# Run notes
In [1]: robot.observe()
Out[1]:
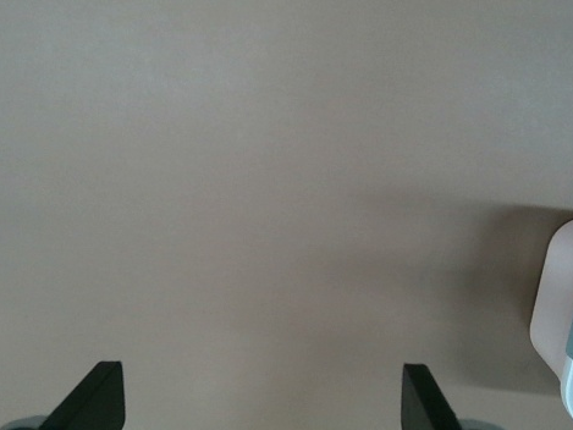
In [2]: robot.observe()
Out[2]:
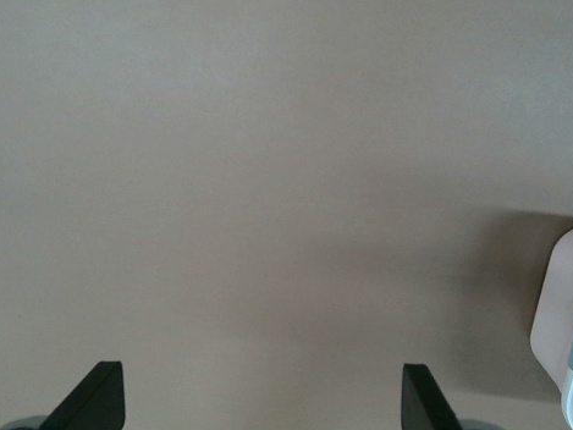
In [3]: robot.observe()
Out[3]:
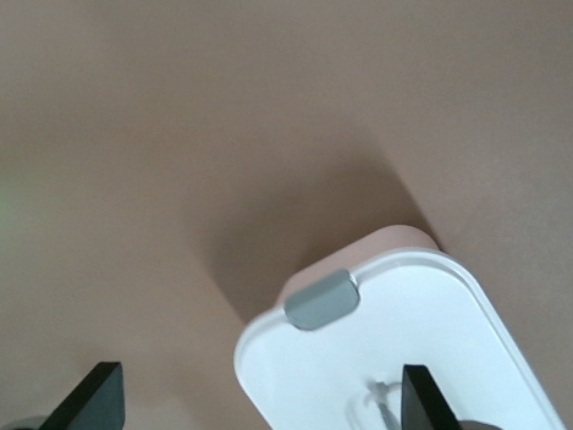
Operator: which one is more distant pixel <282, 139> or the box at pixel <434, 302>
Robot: In terms of distance to the camera, between pixel <282, 139> and the box at pixel <434, 302> the larger belongs to pixel <282, 139>.
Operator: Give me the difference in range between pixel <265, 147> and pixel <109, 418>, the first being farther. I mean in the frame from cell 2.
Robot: The depth of pixel <265, 147> minus the depth of pixel <109, 418> comes out to 16.7 inches.
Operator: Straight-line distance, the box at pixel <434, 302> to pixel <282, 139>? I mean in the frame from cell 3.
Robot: Between the box at pixel <434, 302> and pixel <282, 139>, the distance is 9.2 inches.
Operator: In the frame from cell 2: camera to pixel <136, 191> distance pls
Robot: Pixel <136, 191> lies at roughly 22.9 inches from the camera.
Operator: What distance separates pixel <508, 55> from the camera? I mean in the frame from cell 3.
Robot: The picture puts pixel <508, 55> at a depth of 17.7 inches.
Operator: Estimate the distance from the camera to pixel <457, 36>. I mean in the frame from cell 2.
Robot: Pixel <457, 36> has a depth from the camera of 21.1 inches.
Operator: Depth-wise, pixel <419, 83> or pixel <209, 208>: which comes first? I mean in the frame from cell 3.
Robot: Comparing pixel <419, 83> and pixel <209, 208>, the smaller distance from the camera belongs to pixel <419, 83>.
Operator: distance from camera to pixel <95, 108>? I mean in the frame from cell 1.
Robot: Pixel <95, 108> has a depth from the camera of 22.8 inches.
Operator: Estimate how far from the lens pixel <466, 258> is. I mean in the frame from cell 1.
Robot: Measured from the camera, pixel <466, 258> is 23.7 inches away.
